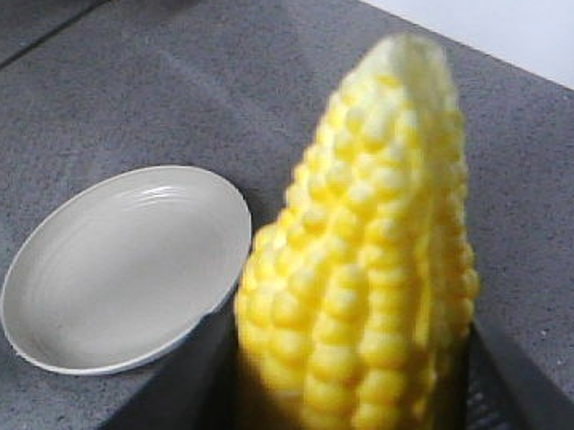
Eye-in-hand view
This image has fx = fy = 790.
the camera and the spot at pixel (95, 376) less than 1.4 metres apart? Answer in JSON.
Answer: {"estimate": true}
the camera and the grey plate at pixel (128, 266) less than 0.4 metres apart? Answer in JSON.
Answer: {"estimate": false}
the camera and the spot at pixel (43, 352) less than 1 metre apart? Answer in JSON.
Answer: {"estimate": true}
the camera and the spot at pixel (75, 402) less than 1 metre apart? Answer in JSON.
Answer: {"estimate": true}
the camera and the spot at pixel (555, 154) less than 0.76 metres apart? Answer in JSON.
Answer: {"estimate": true}
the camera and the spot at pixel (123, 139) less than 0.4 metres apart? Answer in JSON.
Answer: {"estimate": false}
